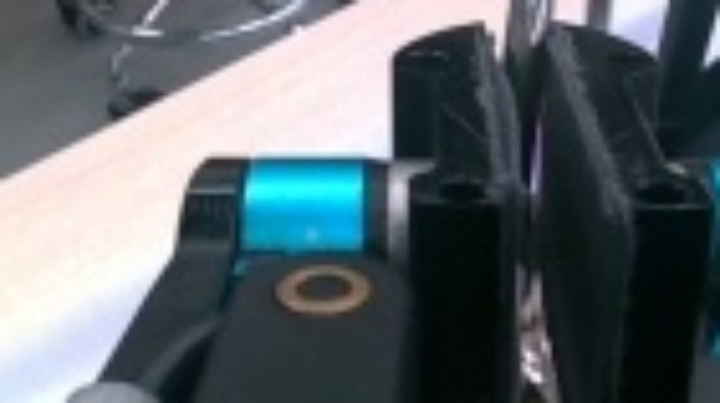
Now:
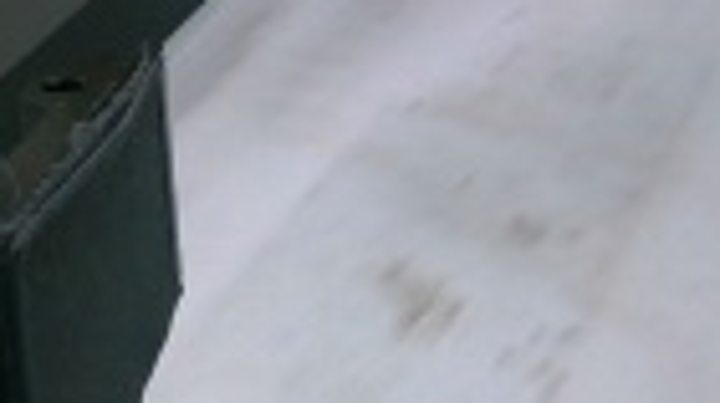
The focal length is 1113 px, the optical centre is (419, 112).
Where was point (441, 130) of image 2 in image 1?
out of view
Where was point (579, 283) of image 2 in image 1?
out of view
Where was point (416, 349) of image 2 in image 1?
out of view
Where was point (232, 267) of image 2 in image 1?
out of view
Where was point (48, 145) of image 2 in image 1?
on the gripper
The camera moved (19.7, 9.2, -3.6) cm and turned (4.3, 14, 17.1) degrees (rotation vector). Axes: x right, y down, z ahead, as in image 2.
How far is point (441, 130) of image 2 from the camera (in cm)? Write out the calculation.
Match in image 1: out of view, so can't triangulate
Depth ≈ 27.9 cm
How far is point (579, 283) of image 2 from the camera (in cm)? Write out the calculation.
Match in image 1: out of view, so can't triangulate
Depth ≈ 23.8 cm
